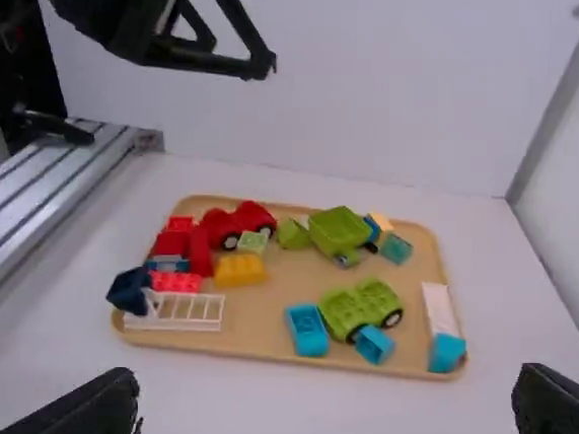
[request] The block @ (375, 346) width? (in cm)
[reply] The block @ (375, 346) is roughly 3.8cm across.
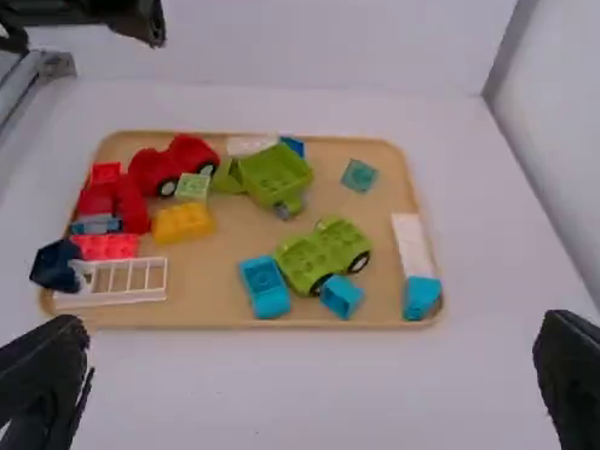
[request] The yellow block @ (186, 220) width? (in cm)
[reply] The yellow block @ (186, 220) is roughly 3.7cm across.
